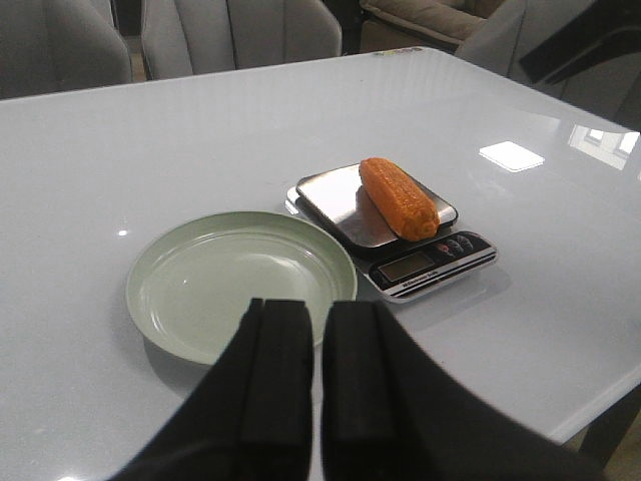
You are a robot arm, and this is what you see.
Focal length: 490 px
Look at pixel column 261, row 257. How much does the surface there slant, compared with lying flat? 4 degrees
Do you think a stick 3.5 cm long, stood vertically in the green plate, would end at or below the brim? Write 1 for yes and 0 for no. 0
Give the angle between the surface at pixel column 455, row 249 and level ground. 2 degrees
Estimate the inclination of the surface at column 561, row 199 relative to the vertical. 90 degrees
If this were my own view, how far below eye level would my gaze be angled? 38 degrees
